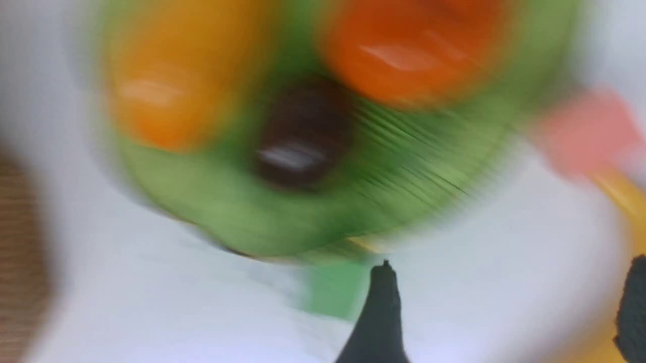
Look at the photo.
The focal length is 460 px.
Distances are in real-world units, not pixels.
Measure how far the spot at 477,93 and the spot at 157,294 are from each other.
Looks like 8.9 inches.
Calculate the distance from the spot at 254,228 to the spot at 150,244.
About 3.4 inches apart.
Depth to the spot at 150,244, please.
Looks like 11.5 inches.
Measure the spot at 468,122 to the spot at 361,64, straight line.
They're about 2.6 inches apart.
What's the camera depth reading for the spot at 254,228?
It's 9.7 inches away.
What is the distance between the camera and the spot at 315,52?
It's roughly 9.5 inches from the lens.
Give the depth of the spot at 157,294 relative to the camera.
It's 11.6 inches away.
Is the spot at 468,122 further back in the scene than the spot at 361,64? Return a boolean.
true
